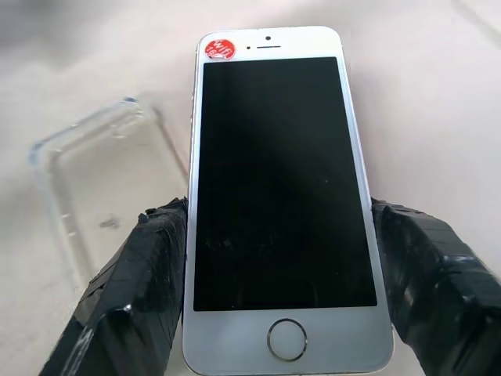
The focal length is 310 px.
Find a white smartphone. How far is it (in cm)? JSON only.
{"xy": [280, 200], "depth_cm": 9.4}
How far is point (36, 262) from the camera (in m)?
0.129
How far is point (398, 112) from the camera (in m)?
0.135
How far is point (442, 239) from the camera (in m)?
0.067
